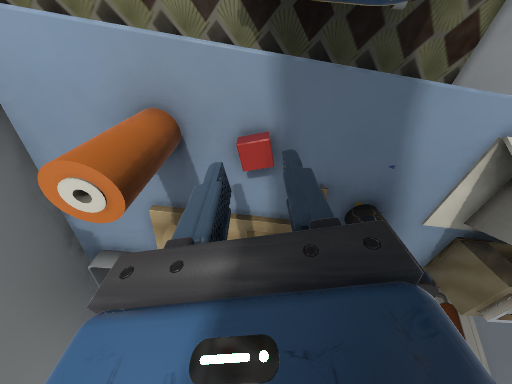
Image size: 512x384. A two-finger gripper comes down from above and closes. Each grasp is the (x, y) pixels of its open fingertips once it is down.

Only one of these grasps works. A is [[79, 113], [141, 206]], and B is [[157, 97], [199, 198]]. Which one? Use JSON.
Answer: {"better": "A", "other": "misses"}

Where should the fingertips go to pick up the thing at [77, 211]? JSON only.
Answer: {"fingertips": [[64, 126], [155, 199]]}

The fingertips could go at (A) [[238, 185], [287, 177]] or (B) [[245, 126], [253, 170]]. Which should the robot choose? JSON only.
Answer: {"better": "B", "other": "misses"}

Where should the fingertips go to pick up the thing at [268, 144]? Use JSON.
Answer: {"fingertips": [[229, 153], [283, 144]]}

